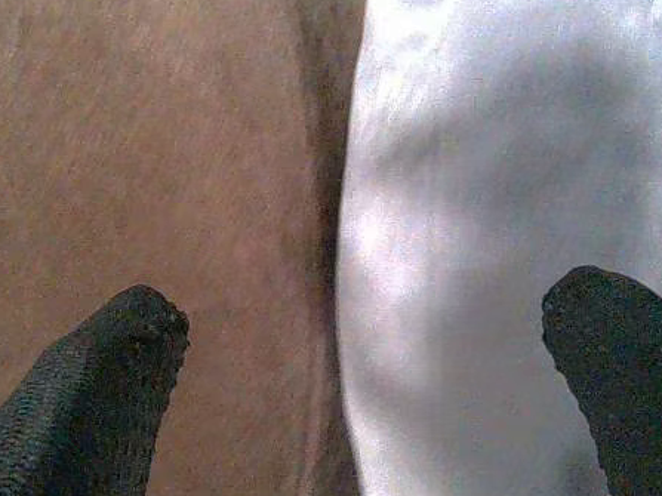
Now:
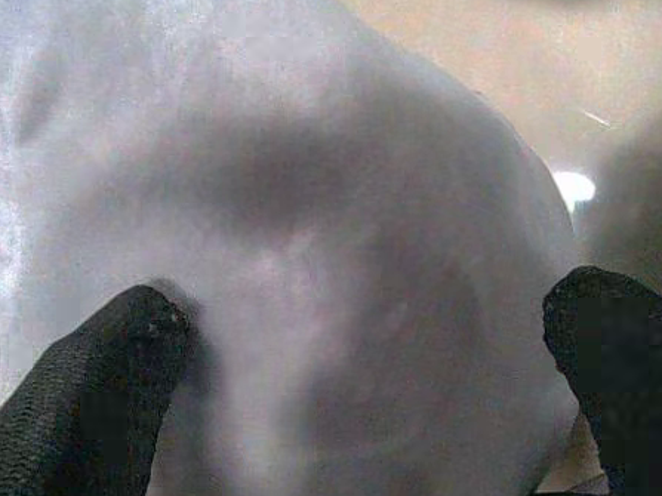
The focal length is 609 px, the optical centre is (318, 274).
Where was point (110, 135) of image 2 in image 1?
out of view
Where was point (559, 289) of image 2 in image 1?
on the gripper
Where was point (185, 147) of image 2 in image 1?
out of view
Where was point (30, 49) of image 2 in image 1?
out of view
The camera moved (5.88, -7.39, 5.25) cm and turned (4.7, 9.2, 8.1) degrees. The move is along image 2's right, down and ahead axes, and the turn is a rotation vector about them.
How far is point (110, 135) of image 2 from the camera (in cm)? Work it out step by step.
In image 1: out of view, so can't triangulate
Depth ≈ 10.5 cm
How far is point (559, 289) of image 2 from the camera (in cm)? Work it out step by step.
In image 1: it moves with the camera, so can't triangulate
Depth ≈ 10.3 cm
